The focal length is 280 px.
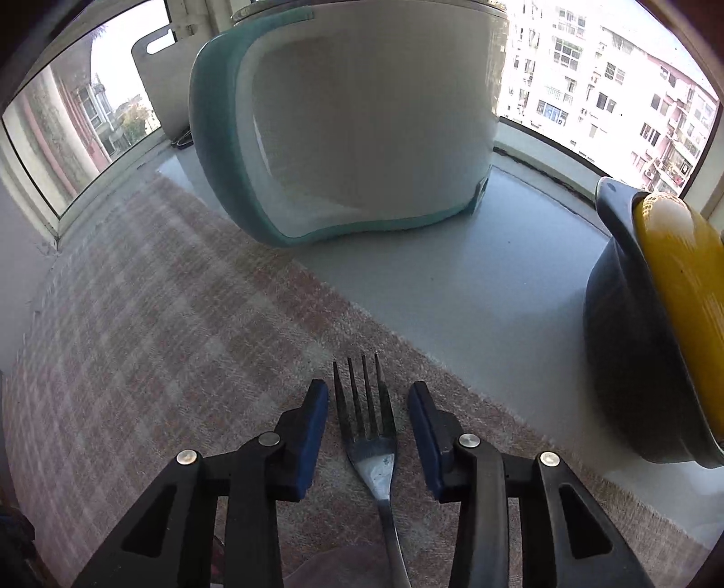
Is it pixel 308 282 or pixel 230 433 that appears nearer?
pixel 230 433

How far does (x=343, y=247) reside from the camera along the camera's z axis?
0.17 m

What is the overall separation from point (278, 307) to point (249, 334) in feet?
0.07

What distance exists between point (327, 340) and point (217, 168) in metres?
0.10

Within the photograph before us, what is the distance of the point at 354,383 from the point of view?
126 mm

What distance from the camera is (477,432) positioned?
111mm

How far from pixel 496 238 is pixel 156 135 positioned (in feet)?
1.86

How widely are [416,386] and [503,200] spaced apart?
16.4cm

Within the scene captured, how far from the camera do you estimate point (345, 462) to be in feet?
0.36

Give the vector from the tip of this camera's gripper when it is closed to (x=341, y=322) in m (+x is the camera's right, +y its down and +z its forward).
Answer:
(-0.013, -0.033, 0.012)

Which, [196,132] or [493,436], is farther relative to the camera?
[493,436]

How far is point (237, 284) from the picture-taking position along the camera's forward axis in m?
0.16

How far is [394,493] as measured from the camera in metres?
0.10

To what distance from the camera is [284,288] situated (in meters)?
0.15

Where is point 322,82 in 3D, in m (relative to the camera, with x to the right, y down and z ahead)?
(-0.016, -0.090, 0.079)

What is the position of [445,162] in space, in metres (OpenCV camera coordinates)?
(0.043, -0.082, 0.129)

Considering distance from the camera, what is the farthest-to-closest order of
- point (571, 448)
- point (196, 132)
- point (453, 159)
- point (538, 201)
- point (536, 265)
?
point (538, 201) > point (536, 265) > point (453, 159) > point (571, 448) > point (196, 132)

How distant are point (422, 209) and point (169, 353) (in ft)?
0.58

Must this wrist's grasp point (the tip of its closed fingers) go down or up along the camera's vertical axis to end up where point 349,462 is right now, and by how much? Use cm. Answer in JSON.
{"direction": "down", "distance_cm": 2.8}

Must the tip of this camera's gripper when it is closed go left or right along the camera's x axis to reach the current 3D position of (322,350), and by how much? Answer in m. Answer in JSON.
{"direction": "left", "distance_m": 0.022}

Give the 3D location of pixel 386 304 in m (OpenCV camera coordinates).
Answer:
(0.012, -0.005, 0.147)

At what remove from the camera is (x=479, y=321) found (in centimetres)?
13.9

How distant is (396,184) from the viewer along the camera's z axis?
0.444 ft

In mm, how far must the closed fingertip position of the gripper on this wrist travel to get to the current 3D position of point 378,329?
31

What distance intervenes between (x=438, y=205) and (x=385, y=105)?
2.88 inches

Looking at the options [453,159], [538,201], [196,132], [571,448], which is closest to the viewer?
[196,132]

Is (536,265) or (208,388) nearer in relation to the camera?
(208,388)
